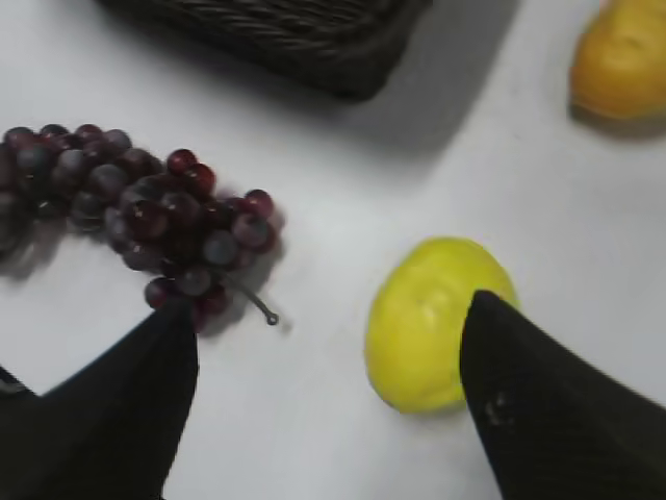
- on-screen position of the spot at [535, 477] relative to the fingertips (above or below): below
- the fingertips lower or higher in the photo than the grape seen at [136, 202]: lower
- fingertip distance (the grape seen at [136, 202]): 15cm
